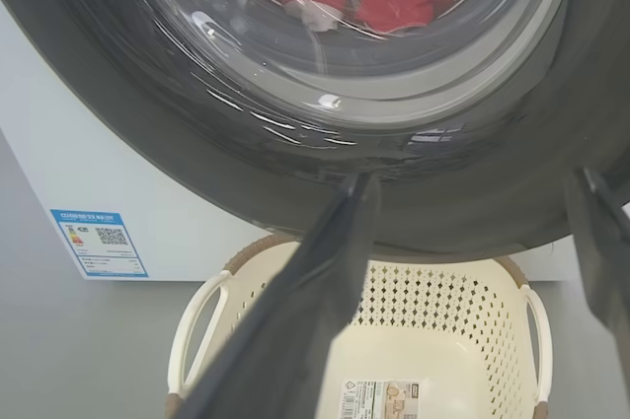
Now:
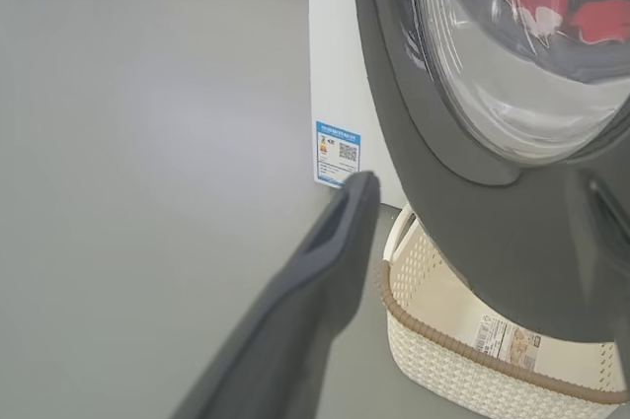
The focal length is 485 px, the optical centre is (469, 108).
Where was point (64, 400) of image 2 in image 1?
out of view
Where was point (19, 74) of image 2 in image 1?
out of view
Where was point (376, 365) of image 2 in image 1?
out of view
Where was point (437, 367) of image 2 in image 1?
out of view
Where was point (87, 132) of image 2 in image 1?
out of view
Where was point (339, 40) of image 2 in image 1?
[43, 112]
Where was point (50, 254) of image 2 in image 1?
out of view
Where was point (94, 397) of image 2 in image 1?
out of view
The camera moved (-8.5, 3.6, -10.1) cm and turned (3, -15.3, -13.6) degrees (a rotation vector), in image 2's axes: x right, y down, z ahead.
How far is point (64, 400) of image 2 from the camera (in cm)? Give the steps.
Match in image 1: out of view, so can't triangulate
Estimated depth ≈ 47.6 cm
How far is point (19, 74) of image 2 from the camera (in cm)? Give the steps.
Match in image 1: out of view, so can't triangulate
Estimated depth ≈ 89.8 cm
